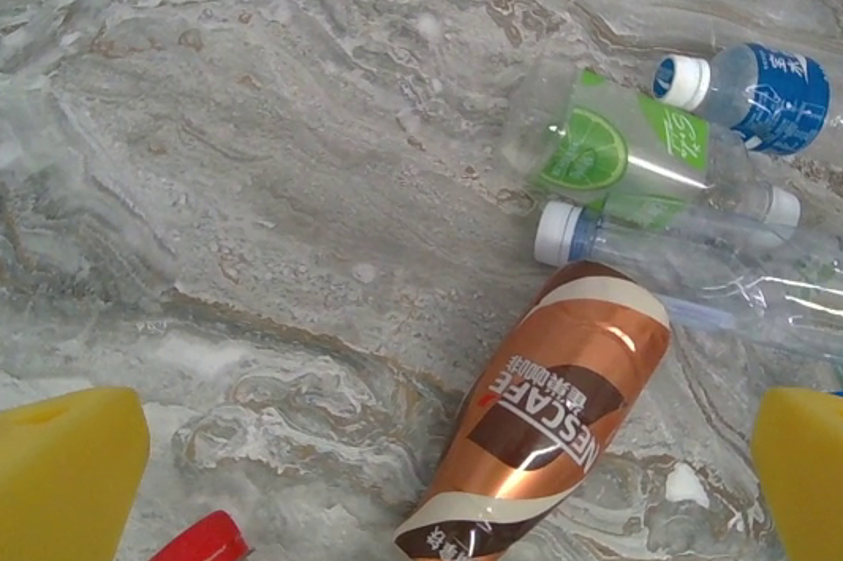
<question>Sliding the copper-brown coffee bottle at (551, 433) straight sideways out of the frame, which way is the longer trip, left or right?</question>
<answer>left</answer>
<question>Should a hand pushing the blue-label bottle at (771, 98) toward the gripper rest on its left side, camera's view?</question>
<answer>no</answer>
<question>Seen from the wrist camera, if the blue-label bottle at (771, 98) were carried over to a box held by the gripper, which way would the blue-label bottle at (771, 98) move, right or left?</question>
<answer>left</answer>
<question>In 'the copper-brown coffee bottle at (551, 433) is ___ the camera than the blue-label bottle at (771, 98)', which phrase, closer to or farther from, would make the sentence wrong?</question>
<answer>farther from</answer>
<question>Measuring distance in pixels from the image's bottom edge, which of the blue-label bottle at (771, 98) or the copper-brown coffee bottle at (551, 433) is closer?</question>
<answer>the copper-brown coffee bottle</answer>
